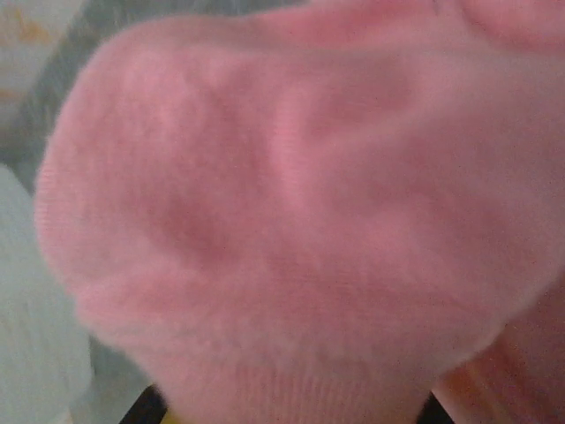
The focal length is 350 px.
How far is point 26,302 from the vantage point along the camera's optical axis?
12.52 inches

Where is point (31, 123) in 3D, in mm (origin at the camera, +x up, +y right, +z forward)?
(91, -271, 364)

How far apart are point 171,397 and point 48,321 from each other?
0.363 meters

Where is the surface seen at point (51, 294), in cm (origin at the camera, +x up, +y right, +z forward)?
(-8.5, -23.4, 34.2)

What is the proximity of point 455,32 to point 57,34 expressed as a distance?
308mm

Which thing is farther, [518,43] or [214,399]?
[518,43]

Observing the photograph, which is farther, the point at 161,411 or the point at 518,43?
the point at 518,43

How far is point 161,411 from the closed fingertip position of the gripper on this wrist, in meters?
0.044

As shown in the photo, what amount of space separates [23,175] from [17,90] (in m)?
0.115

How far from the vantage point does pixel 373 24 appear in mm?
104

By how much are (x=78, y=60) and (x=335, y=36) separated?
24.7 cm

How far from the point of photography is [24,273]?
1.049 feet

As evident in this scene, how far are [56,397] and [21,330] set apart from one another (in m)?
0.108

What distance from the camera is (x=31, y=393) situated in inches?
13.04

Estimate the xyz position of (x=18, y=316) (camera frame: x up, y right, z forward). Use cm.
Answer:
(-9.8, -24.4, 31.1)

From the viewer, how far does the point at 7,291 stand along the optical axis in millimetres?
305

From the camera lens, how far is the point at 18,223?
32.2 centimetres

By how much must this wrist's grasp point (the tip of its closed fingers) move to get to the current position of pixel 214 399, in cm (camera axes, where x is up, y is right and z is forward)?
(0.2, -1.3, -3.4)

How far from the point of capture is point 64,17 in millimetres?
256

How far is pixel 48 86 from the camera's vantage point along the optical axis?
0.324 m

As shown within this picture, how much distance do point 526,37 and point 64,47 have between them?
0.323m

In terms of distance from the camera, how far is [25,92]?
0.362 meters

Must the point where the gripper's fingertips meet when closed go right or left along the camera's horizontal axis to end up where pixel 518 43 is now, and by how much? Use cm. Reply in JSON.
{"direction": "right", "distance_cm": 5.8}
